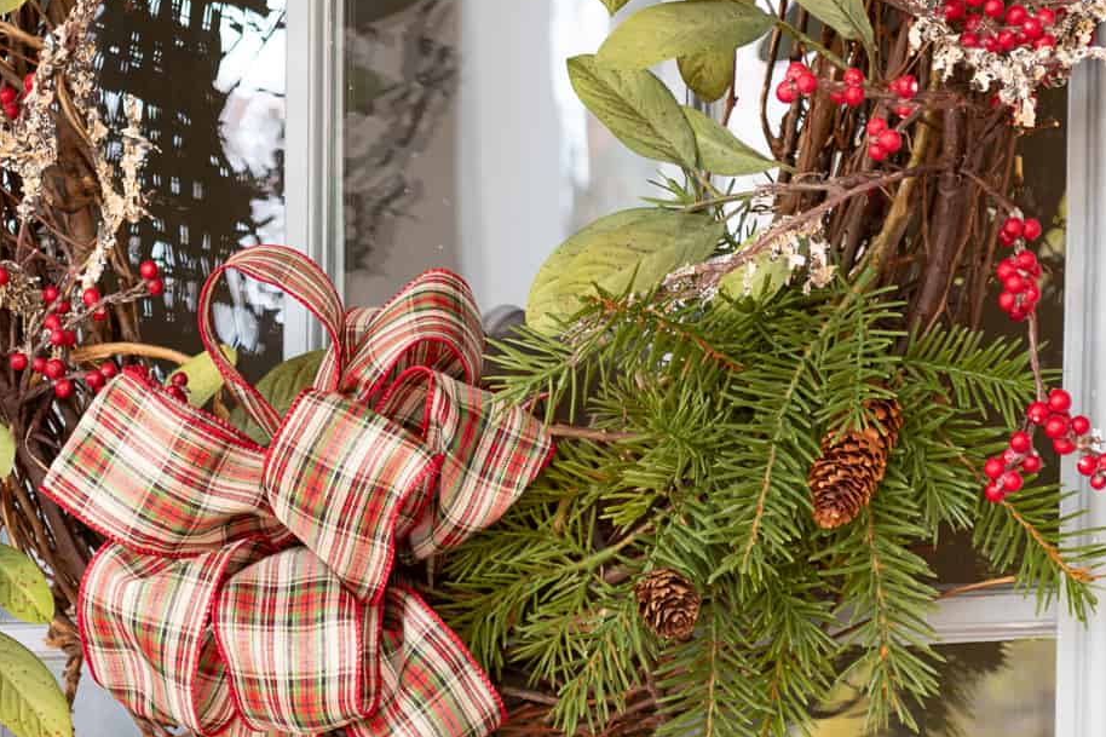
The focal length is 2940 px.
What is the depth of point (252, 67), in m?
1.181
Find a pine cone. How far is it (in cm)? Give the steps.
Pixel: (853, 466)
Edges: (818, 523), (893, 398)
Span in the image = √((893 − 818)² + (523 − 398)²) = 146 px
Real span ≈ 4.6 cm
Depth = focal length × real span / span in the image = 2940 × 4.6 / 146 = 92.6 cm
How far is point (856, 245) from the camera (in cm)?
99.1
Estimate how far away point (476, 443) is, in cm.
99.3
